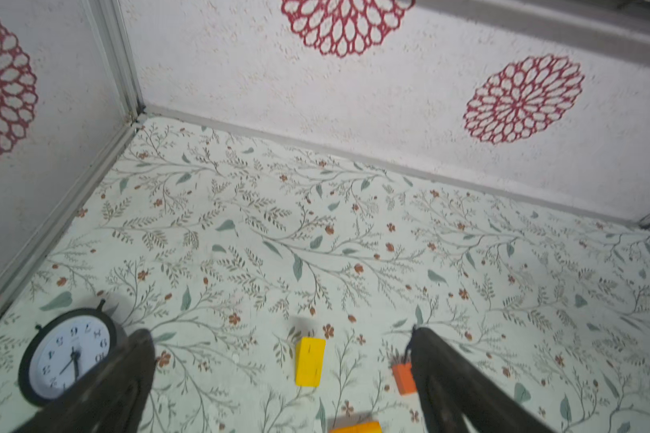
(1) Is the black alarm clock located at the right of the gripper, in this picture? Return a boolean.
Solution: False
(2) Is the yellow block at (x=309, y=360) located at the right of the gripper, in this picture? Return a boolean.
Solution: True
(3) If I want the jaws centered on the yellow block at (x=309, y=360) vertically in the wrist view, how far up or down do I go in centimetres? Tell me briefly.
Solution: Should be 22.9cm down.
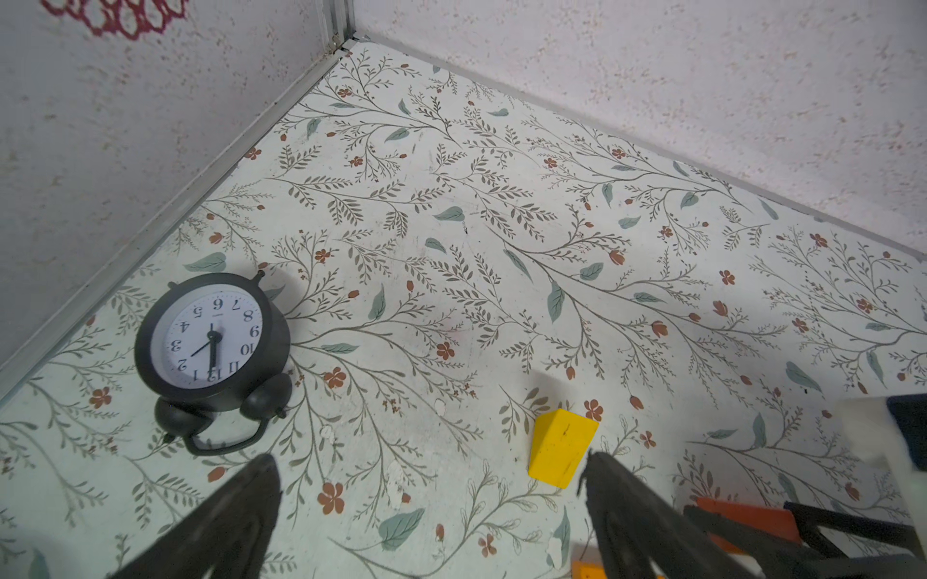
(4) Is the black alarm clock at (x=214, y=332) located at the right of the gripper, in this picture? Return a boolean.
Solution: False
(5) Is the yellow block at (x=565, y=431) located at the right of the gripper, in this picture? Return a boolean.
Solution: True
